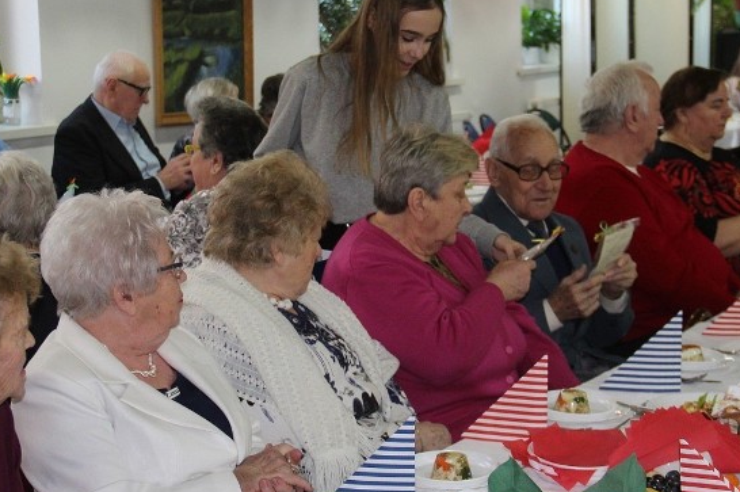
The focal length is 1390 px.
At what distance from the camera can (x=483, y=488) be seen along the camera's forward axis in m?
2.29

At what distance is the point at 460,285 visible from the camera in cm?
338

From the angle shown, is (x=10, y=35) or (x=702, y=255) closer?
(x=702, y=255)

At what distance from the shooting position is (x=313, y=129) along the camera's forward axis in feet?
13.2

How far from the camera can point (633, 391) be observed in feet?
9.61

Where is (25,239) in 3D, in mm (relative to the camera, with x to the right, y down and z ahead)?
(-857, -17, 3484)

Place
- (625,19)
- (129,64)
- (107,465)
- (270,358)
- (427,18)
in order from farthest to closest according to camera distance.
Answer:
(625,19)
(129,64)
(427,18)
(270,358)
(107,465)

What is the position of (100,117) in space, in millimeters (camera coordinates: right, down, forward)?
(-1060, -508, 5504)

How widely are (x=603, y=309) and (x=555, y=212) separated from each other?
0.35 metres

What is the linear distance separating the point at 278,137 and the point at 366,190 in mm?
300

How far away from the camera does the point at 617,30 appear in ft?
29.6

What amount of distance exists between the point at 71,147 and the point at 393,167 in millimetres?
2524

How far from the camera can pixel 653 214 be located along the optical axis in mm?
4135

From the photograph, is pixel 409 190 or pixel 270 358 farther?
pixel 409 190

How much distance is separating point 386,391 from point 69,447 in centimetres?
92

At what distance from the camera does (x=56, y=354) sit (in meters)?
2.27

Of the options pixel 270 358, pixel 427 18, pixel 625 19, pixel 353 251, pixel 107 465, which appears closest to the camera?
pixel 107 465

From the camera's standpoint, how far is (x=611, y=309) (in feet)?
12.9

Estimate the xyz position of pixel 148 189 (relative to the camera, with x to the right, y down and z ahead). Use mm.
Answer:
(-809, -208, 5099)

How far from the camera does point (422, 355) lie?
3.08 metres

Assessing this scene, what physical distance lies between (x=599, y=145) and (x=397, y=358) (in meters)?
1.40

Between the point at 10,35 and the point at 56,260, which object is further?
the point at 10,35

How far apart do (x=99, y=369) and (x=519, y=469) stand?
713 millimetres
